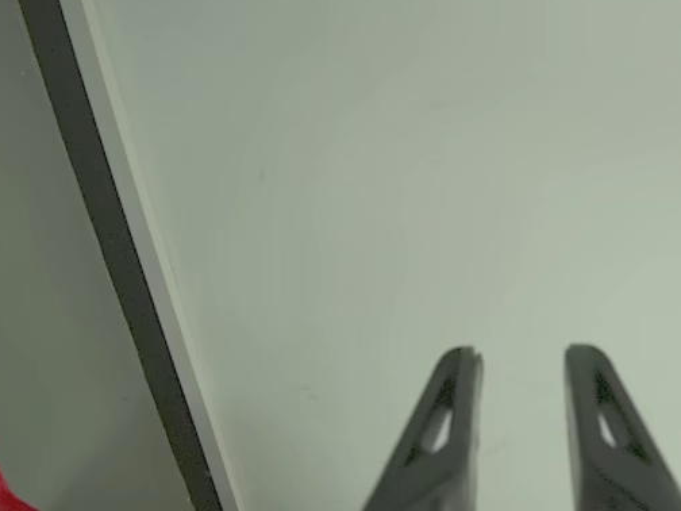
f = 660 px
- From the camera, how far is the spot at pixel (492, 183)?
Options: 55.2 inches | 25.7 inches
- 25.7 inches
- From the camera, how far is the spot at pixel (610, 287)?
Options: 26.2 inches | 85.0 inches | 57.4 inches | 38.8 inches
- 26.2 inches
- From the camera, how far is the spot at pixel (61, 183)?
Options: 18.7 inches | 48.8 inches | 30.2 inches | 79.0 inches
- 30.2 inches
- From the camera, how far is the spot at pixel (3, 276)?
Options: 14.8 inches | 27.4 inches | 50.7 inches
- 27.4 inches
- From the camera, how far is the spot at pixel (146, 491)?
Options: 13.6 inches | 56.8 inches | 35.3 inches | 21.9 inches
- 35.3 inches
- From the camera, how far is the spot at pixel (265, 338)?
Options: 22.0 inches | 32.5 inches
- 32.5 inches
